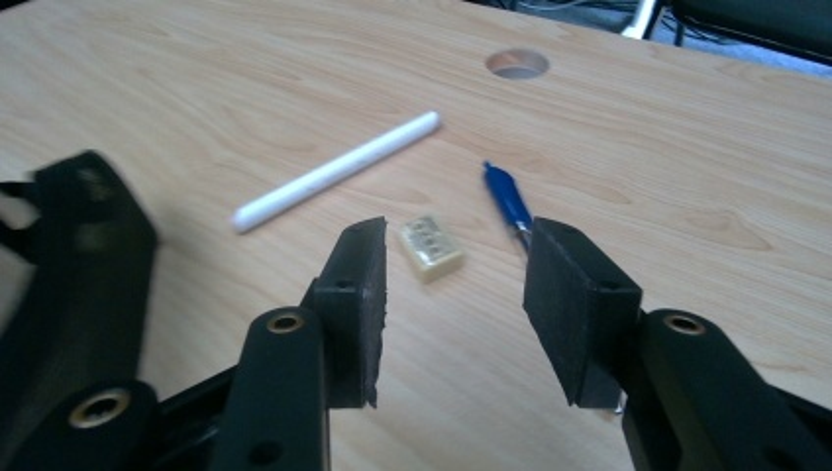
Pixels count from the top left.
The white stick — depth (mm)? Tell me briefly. About 254 millimetres from the camera.
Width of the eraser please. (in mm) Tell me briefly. About 24 millimetres, judging by the image.
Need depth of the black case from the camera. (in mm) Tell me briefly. About 141 millimetres.
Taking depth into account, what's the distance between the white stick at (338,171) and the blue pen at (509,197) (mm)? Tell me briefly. Roughly 101 millimetres.
